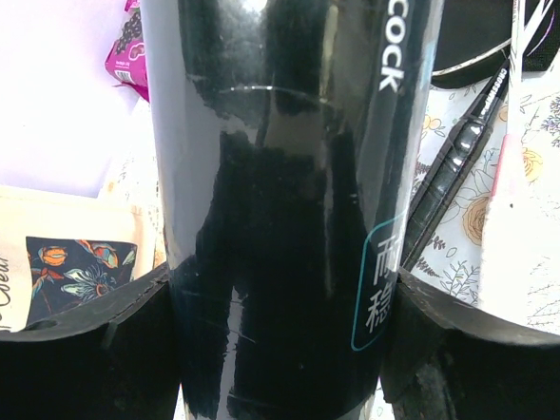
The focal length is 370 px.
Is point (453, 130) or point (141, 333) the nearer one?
point (141, 333)

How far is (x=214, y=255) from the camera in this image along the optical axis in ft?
0.248

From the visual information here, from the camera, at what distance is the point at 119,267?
1.525 feet

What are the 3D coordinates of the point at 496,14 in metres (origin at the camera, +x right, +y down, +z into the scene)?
(0.160, -0.144, 0.268)

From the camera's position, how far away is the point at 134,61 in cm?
52.7

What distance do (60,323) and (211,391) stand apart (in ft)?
0.129

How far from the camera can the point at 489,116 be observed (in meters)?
0.248

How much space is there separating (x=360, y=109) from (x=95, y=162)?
2.228 ft

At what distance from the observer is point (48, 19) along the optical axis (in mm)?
529

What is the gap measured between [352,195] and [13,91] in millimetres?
634

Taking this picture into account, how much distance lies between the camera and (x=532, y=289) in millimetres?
235

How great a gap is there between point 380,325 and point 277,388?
0.095 feet

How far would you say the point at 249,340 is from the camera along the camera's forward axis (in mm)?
81

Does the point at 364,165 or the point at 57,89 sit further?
the point at 57,89

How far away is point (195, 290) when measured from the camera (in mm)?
83

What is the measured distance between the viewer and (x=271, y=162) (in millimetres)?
66

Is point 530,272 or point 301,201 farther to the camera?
point 530,272

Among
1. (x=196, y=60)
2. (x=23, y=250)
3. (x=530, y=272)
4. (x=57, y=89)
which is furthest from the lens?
(x=57, y=89)

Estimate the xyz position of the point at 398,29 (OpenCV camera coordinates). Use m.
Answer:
(0.020, -0.030, 0.062)

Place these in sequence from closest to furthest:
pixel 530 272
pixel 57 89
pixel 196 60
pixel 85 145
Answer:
pixel 196 60, pixel 530 272, pixel 57 89, pixel 85 145

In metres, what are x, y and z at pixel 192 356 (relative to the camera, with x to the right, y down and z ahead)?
(-0.020, 0.033, 0.084)

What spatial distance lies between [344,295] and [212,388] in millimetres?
42
